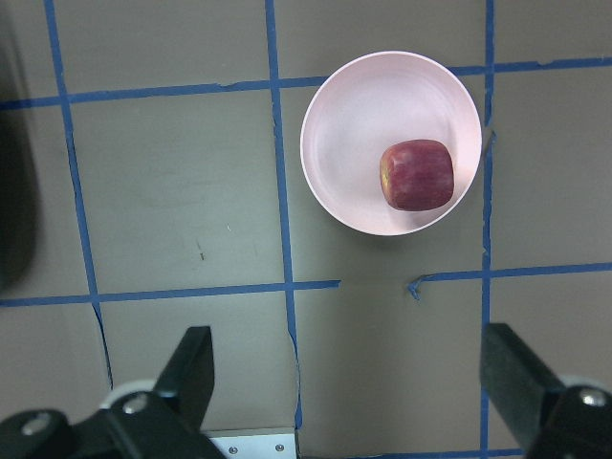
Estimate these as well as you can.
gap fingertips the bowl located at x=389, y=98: 38.9 cm
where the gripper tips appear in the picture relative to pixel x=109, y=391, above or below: above
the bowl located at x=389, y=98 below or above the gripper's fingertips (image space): above
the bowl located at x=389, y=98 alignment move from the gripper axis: right by 6.4 cm; up by 11.0 cm
